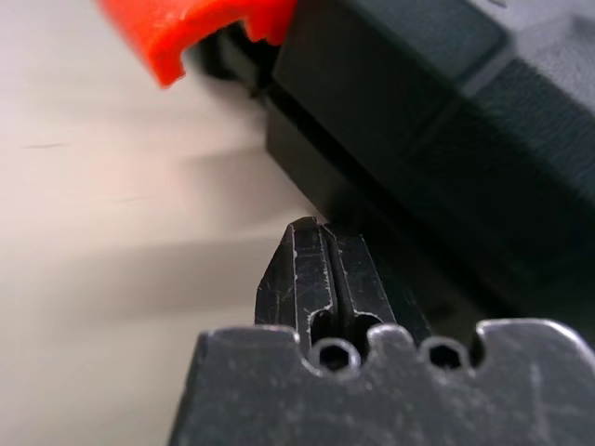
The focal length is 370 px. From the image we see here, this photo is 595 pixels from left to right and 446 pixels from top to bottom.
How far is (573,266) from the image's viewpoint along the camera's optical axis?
0.066 m

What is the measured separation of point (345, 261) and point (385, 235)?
0.050 feet

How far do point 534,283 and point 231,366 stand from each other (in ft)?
0.188

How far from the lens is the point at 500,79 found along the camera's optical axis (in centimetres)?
6.1

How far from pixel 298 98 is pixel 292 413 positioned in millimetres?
62

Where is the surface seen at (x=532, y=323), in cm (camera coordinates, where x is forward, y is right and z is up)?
(5.5, 3.6, -1.6)

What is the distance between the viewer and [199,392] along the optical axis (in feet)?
0.150

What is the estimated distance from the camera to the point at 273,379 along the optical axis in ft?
0.158

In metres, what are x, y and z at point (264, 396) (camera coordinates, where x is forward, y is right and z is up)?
(0.046, -0.004, -0.022)

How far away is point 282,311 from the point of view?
6.1cm

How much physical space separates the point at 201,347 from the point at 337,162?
0.049 m

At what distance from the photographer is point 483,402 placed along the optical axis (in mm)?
44

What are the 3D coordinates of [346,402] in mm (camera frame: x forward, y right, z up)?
(45, 6, -23)

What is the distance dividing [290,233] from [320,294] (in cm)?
1.9

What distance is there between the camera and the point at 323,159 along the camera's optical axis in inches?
3.31

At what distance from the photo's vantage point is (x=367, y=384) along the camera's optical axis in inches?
1.87

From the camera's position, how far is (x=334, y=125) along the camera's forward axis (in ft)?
0.251

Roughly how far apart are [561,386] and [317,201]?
0.215 ft

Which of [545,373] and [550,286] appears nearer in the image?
[545,373]

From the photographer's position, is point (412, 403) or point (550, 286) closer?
point (412, 403)
